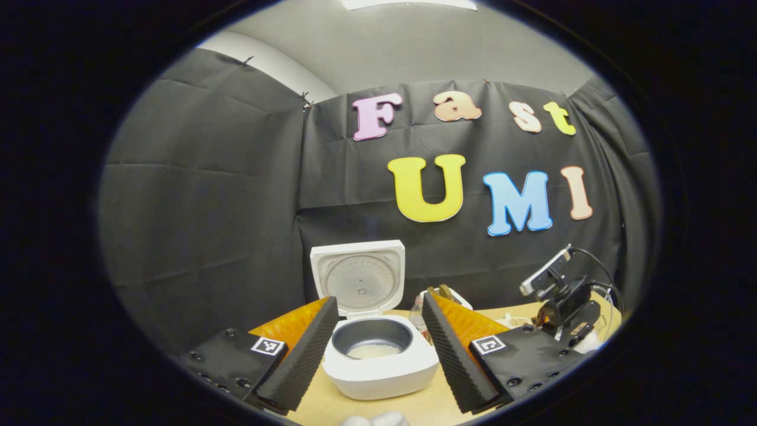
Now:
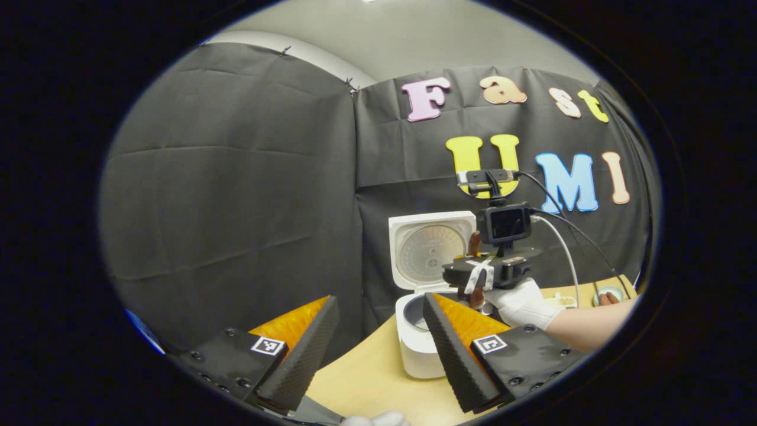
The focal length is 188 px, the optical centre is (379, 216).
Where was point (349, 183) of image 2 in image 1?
[290, 205]
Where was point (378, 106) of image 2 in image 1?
[327, 124]
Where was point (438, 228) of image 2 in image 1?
[363, 258]
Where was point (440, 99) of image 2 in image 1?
[388, 117]
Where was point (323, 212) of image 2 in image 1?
[260, 234]
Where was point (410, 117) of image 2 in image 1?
[356, 136]
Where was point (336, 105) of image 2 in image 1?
[285, 122]
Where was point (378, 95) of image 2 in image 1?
[329, 111]
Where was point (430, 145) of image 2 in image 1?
[373, 166]
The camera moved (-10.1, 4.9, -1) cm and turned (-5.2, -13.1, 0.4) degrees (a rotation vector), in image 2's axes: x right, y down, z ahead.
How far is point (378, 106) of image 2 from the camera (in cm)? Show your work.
Match in image 1: (327, 124)
Lens distortion: too large to triangulate
Estimated depth ≈ 106.8 cm
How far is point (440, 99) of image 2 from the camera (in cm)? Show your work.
Match in image 1: (388, 117)
Lens distortion: too large to triangulate
Estimated depth ≈ 87.5 cm
